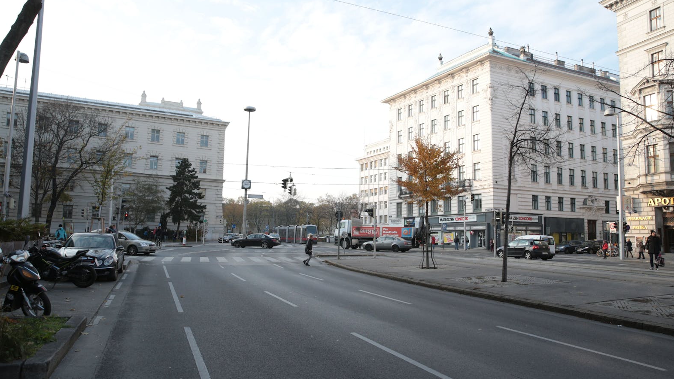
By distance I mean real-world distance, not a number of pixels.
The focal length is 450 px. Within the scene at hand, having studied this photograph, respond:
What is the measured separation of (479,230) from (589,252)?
12024 mm

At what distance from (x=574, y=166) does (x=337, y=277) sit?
51.1 m

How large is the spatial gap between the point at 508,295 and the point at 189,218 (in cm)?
5410

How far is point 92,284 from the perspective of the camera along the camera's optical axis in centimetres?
1319

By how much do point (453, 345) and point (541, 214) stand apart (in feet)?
175

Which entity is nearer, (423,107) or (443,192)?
(443,192)

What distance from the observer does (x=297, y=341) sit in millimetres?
6897

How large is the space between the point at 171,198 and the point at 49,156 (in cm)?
1831

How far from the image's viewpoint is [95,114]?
4623cm

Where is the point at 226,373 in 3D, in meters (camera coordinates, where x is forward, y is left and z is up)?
(5.32, 1.30, -2.16)

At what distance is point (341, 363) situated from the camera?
18.9 feet

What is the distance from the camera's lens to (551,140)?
1651 cm

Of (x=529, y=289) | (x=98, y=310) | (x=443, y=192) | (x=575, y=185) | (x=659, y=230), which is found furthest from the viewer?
(x=575, y=185)

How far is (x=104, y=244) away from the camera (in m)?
15.4

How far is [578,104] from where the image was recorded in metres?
57.7

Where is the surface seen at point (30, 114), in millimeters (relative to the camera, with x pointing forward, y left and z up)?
(15690, 10576, 2591)

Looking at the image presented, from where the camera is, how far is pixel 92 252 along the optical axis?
552 inches

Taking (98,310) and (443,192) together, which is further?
(443,192)

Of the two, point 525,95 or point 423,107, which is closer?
point 525,95

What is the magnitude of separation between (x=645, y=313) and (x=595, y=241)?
137 ft

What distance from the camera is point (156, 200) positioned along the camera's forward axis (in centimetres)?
5764

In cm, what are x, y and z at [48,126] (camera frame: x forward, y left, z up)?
(4192, 2656, 578)

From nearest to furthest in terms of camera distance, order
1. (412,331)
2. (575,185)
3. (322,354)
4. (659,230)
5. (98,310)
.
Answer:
(322,354)
(412,331)
(98,310)
(659,230)
(575,185)
